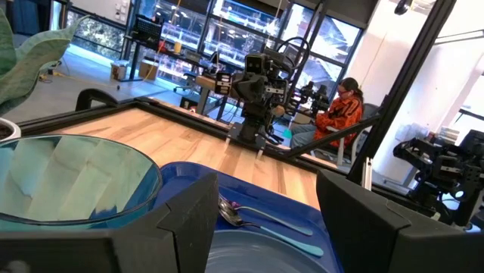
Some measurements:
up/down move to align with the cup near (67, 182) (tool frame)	Down 1 in.
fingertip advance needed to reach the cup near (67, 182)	2 in.
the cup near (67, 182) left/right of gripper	Left.
